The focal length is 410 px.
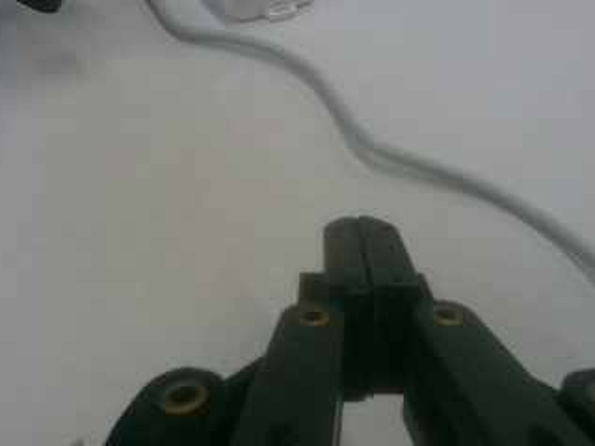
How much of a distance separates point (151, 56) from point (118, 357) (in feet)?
0.635

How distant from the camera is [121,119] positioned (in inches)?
9.12

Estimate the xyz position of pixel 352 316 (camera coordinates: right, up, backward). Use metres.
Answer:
(0.011, -0.018, -0.078)

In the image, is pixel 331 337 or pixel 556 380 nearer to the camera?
pixel 331 337

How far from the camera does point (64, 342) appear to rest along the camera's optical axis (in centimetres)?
16.0

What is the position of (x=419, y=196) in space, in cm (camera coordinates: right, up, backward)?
(6.2, 1.4, -20.1)

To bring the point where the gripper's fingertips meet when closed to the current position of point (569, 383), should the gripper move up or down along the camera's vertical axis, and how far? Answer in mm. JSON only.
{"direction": "down", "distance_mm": 17}

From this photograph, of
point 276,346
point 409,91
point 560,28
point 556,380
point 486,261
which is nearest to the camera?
point 276,346

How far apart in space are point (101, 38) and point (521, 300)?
0.296 metres

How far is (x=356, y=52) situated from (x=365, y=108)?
0.187 feet

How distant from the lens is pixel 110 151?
217mm

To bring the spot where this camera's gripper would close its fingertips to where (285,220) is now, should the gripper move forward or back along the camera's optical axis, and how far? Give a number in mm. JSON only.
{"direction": "forward", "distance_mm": 81}

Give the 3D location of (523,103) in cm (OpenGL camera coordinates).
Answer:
(14.1, 7.5, -24.3)

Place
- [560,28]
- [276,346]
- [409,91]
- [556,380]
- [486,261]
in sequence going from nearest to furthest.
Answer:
[276,346] → [556,380] → [486,261] → [409,91] → [560,28]

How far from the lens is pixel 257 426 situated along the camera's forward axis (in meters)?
0.049

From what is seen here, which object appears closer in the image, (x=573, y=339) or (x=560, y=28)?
(x=573, y=339)

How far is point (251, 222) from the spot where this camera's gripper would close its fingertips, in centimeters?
8.9

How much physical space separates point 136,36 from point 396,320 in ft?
0.910

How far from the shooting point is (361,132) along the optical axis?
0.224 metres

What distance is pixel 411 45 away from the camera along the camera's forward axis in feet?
0.904

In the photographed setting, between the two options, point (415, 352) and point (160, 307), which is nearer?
point (415, 352)

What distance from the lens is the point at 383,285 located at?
7.7cm

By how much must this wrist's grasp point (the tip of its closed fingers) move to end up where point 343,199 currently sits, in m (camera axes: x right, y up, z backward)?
(0.007, 0.018, -0.088)

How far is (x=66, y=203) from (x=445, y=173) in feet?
0.615

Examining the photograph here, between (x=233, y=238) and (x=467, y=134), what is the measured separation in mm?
145

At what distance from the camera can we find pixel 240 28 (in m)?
0.285

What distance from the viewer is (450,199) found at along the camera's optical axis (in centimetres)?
20.0
